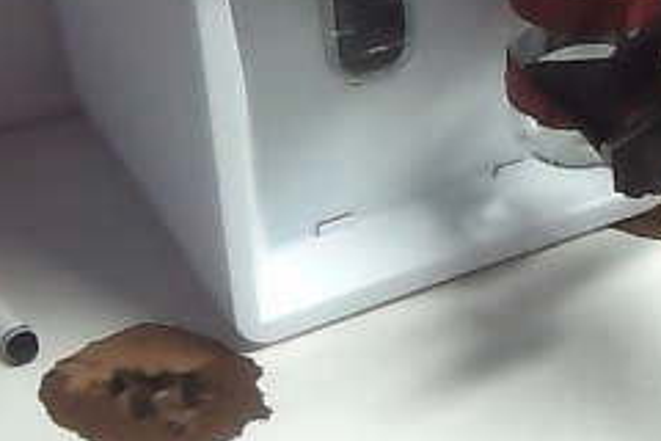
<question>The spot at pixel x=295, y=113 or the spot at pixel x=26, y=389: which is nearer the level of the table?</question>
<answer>The spot at pixel x=26, y=389</answer>
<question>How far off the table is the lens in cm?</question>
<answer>Roughly 39.5 centimetres</answer>
